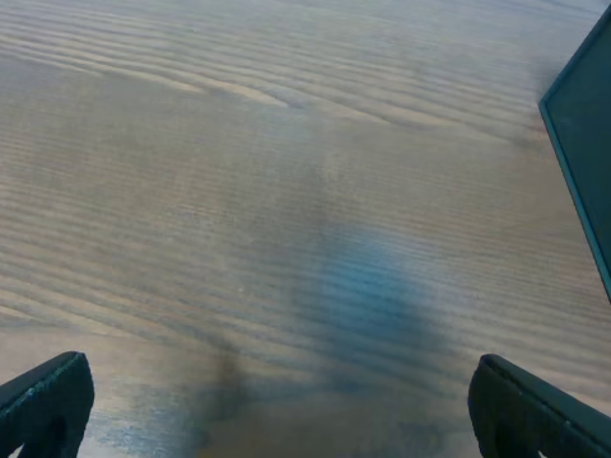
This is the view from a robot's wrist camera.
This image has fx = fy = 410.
| range to point column 96, row 303 | 199 mm |
| point column 345, row 267 distance from lens | 229 mm |
| depth of point column 411, row 374 | 201 mm |
| camera depth of point column 393, row 437 | 184 mm |
